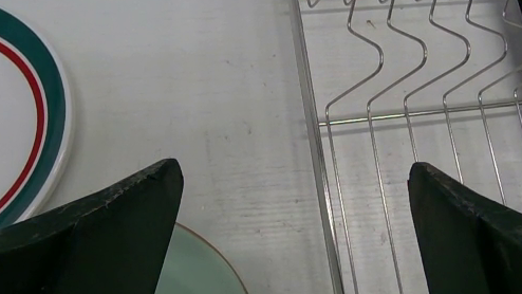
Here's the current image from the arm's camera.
[request] Stitching this image onto the left end of a panorama, would the white teal-rimmed plate at <23, 85> sit nearer the stitch line than the far edge?
A) yes
B) no
[reply] B
[request] If this photo were rotated a quarter turn anticlockwise, which part would the white teal-rimmed plate at <23, 85> end up in, bottom or top?
A) top
B) bottom
[reply] B
